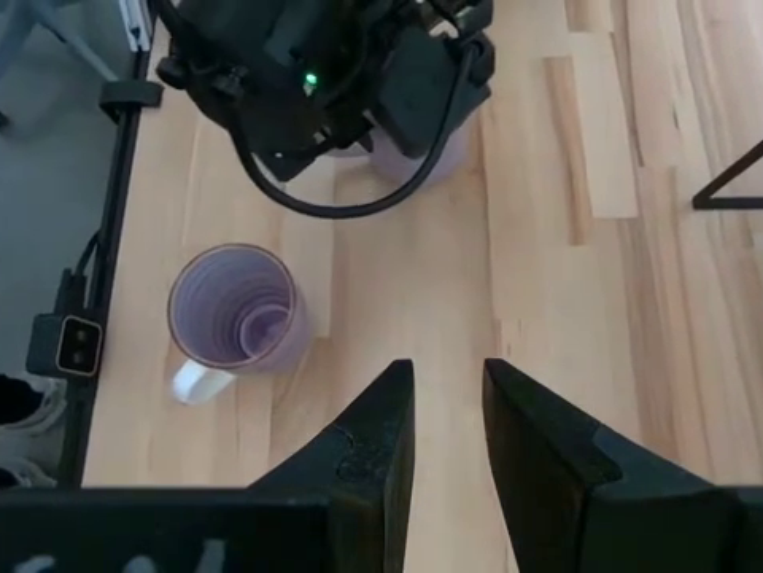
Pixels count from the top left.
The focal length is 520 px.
Query: In the camera image, if the gripper moves a little to the left, is it moving away from or toward the handle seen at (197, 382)? Answer in JSON.
Result: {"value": "toward"}
Query: If the image were rotated a full 360 degrees, which side would the ribbed lilac mug be on, right or left? Answer in JSON.
Result: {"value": "left"}
Query: Of two statements, 'the ribbed lilac mug is left of the centre' and 'the ribbed lilac mug is right of the centre', which is true, the second or the first? Answer in JSON.
Result: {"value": "the first"}
Query: Swiping the handle away from the gripper: left or right, from the camera's view? Answer in JSON.
Result: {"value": "left"}
